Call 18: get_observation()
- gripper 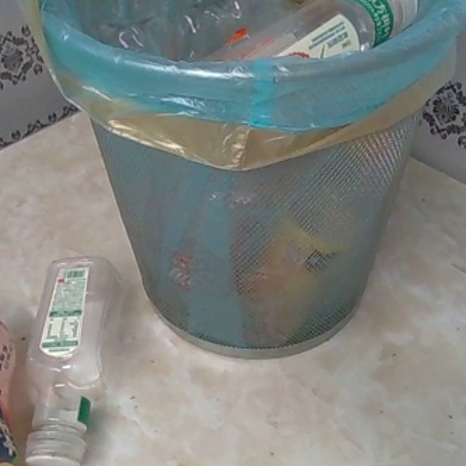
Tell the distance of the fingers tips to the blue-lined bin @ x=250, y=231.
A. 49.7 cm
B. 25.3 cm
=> B
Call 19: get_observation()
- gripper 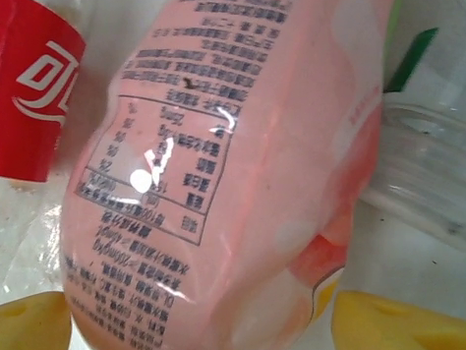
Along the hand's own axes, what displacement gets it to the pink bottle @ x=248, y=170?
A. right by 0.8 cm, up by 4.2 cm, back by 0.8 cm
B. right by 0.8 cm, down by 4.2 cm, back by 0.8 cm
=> A
